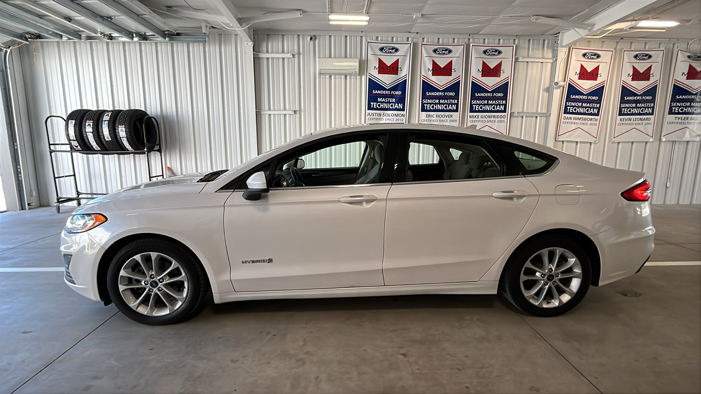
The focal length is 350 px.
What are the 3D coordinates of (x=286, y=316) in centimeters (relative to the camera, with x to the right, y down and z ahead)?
(-50, 94, 272)

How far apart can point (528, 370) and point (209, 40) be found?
23.9 ft

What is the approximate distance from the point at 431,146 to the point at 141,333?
2.62m

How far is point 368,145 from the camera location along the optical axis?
2957mm

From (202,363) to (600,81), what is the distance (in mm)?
8550

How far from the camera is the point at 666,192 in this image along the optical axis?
765 cm

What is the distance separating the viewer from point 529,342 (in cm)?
237

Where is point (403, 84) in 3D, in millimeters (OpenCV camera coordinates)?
(1062, -2243, 6887)

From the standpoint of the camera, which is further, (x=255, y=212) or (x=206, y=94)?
(x=206, y=94)

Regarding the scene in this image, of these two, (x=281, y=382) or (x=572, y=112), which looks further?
(x=572, y=112)

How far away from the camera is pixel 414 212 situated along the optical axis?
2.50 m

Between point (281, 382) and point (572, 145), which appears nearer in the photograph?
point (281, 382)

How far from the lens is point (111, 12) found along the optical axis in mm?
5496

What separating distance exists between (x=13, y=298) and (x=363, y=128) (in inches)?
137

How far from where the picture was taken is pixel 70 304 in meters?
3.00

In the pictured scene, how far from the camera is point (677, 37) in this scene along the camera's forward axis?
278 inches

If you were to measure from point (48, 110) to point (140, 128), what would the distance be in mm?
2201

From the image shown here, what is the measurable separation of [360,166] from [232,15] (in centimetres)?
381

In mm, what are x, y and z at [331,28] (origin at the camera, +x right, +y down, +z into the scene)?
(-356, -3223, 6602)

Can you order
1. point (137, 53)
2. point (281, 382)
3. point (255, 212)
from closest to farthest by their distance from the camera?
point (281, 382) < point (255, 212) < point (137, 53)

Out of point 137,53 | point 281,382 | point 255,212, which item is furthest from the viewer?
point 137,53

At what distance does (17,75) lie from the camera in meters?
6.79

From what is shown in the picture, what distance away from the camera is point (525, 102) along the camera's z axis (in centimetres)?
717
